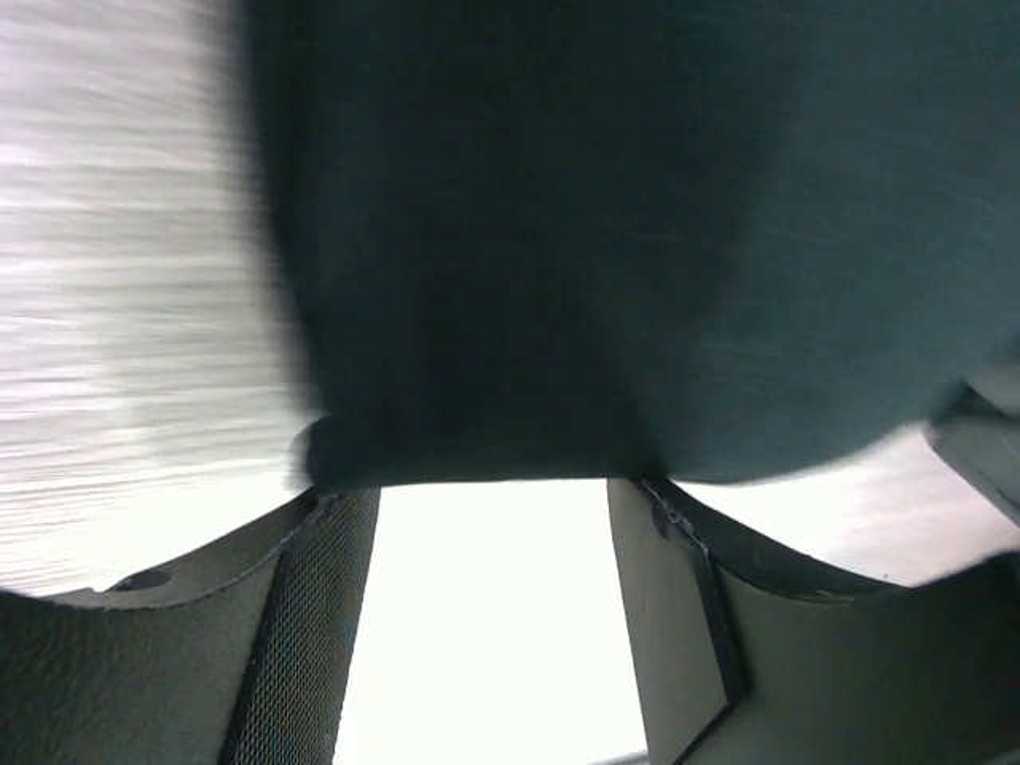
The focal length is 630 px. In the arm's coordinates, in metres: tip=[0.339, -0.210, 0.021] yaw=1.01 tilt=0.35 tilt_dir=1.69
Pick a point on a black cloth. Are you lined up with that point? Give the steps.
Black cloth: at (695, 239)
Spot straight below the gripper: (495, 458)
Error right in the image ≈ 0.042 m
Error up in the image ≈ 0.053 m
Image right, in the arm's axes = (cos(yaw), sin(yaw)) = (cos(1.01), sin(1.01)) = (0.532, 0.847)
Image up, in the arm's axes = (-sin(yaw), cos(yaw)) = (-0.847, 0.532)
Move = error right × image right + error up × image up = 0.042 × (0.532, 0.847) + 0.053 × (-0.847, 0.532) = (-0.023, 0.064) m
Goal = tip + move = (0.339, -0.210) + (-0.023, 0.064) = (0.316, -0.146) m
Distance to move = √((-0.023)² + 0.064²) = 0.068 m
Lined up (within 0.02 m)? 0.068 ≥ 0.02, so no
